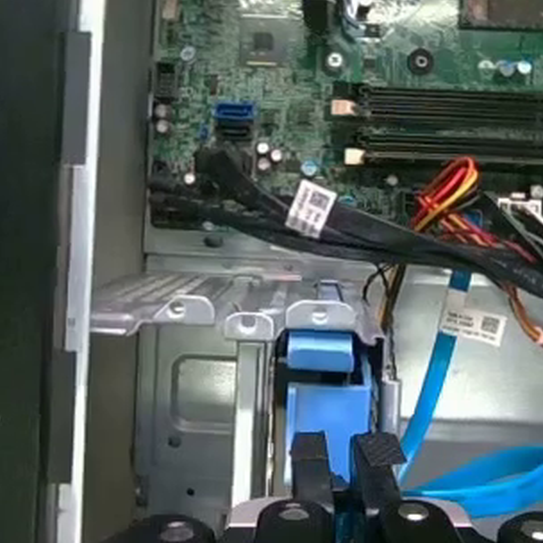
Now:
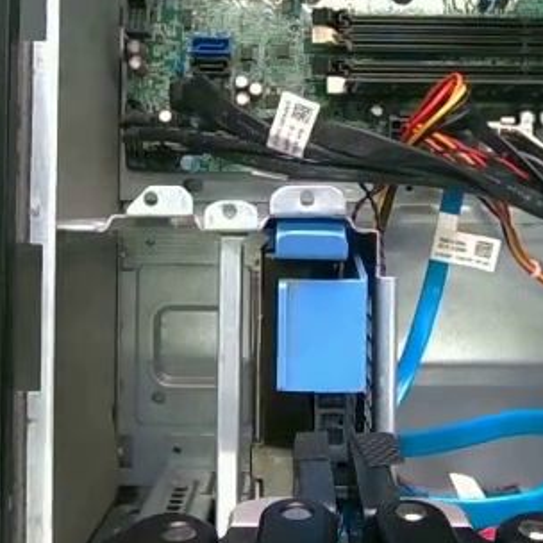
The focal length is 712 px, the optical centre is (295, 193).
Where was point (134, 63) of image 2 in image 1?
[161, 127]
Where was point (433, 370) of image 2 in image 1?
[439, 426]
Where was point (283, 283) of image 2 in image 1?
[292, 388]
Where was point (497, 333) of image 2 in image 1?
[502, 391]
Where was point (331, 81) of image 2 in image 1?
[349, 153]
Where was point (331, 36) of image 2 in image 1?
[350, 109]
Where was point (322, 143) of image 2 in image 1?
[338, 227]
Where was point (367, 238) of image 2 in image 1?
[374, 346]
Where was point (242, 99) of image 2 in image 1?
[263, 164]
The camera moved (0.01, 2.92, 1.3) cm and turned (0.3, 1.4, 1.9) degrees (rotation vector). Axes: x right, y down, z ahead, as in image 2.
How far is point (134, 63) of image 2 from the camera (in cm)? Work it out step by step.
Same point in image 1: (161, 127)
Lens distortion: small
Corrected for the turn = (161, 127) rotated by (-0.3, -1.4, -1.9) degrees = (141, 135)
Parallax in y = 135 - 63 = 72 px
Pixels from centre = 135 - 193 = -58 px
Depth = (focal length * move down - pixels from centre * move ahead) / parallax = (712 * 2.92 - (-58) * 1.3) / 72 = (2079.04 - (-75.4)) / 72 = 2154.44 / 72 = 29.9 cm
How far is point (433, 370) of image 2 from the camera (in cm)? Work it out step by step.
Same point in image 1: (439, 426)
Lens distortion: small
Corrected for the turn = (439, 426) rotated by (-0.3, -1.4, -1.9) degrees = (429, 424)
Parallax in y = 424 - 370 = 54 px
Pixels from centre = 424 - 193 = 231 px
Depth = (focal length * move down - pixels from centre * move ahead) / parallax = (712 * 2.92 - 231 * 1.3) / 54 = (2079.04 - 300.3) / 54 = 1778.74 / 54 = 32.9 cm
